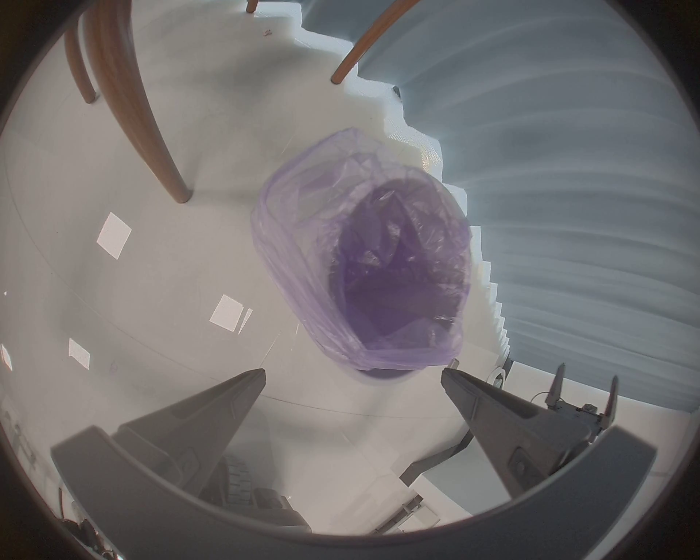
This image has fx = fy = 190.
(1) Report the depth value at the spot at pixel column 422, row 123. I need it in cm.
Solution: around 38.6 centimeters
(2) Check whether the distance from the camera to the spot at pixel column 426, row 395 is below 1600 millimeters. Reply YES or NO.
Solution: YES
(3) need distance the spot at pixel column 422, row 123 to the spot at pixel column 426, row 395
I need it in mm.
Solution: around 970 millimeters
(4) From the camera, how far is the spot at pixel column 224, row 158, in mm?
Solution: around 257 millimeters
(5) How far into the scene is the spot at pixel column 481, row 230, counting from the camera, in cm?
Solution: around 64.1 centimeters
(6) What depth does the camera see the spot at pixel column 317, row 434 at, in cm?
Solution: around 43.3 centimeters
